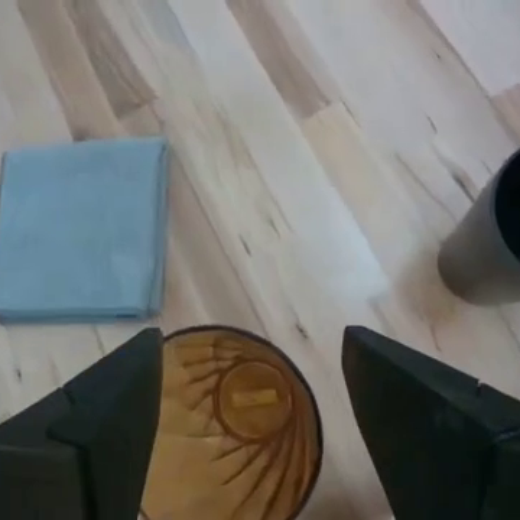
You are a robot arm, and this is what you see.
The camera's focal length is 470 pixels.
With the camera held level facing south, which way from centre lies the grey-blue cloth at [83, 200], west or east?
east

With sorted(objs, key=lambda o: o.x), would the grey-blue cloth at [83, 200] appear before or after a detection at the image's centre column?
before

